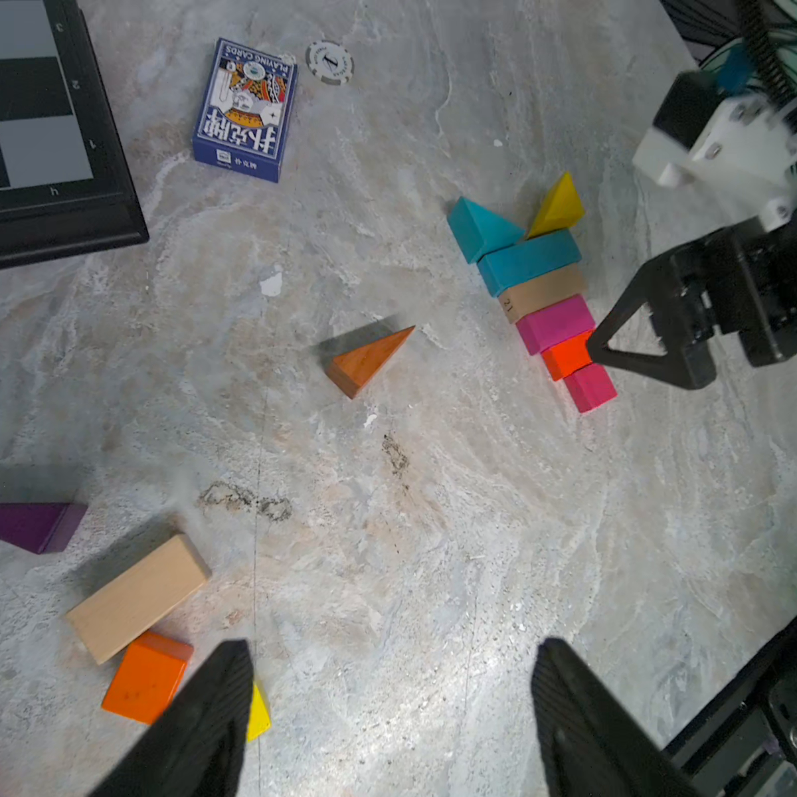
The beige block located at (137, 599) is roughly 3 centimetres across.
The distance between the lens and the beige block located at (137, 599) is 22 centimetres.
